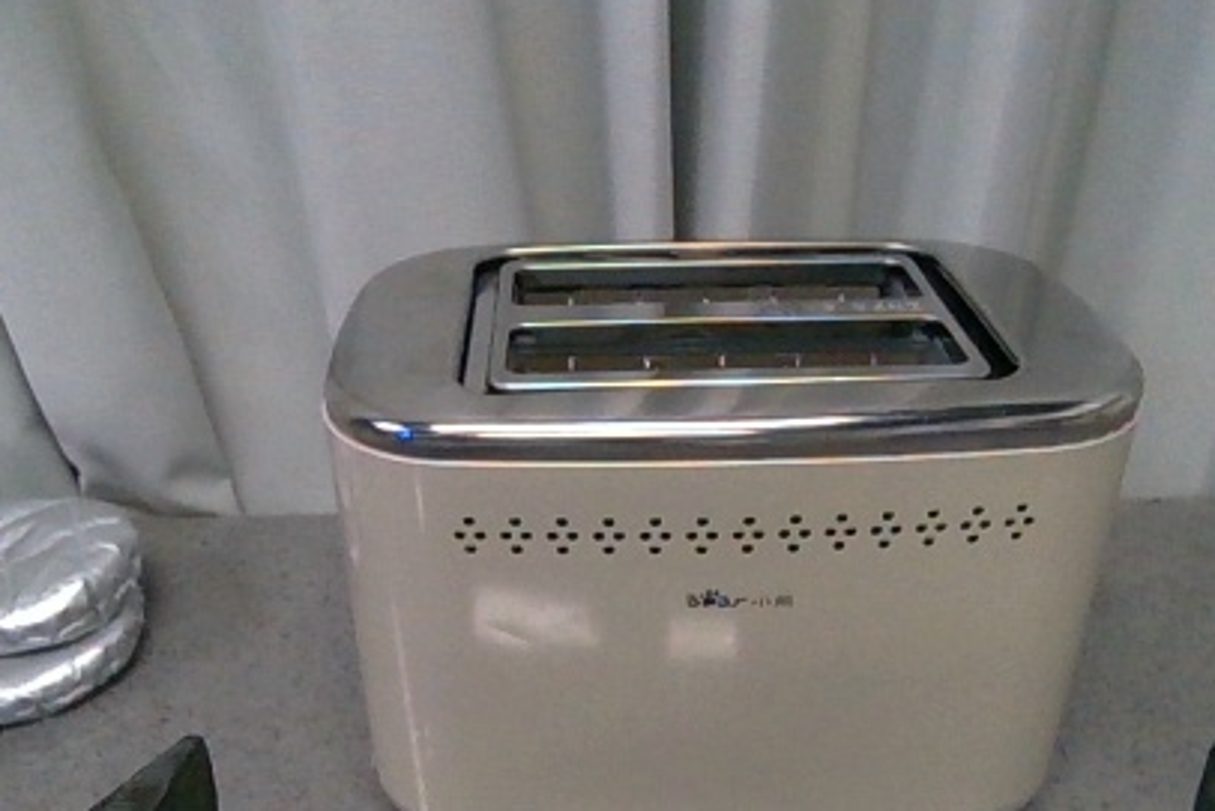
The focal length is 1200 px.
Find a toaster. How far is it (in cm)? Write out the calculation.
Location: (725, 531)
Edge pixels: (348, 547), (1099, 547)
Apparent size = 1099 - 348 = 751 px
Physical size ≈ 23.2 cm
Distance from the camera = focal length * physical size / apparent size = 1200 * 23.2 / 751 = 37.1 cm
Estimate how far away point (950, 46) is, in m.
0.548
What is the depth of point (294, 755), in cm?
47.9
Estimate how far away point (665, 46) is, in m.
0.529
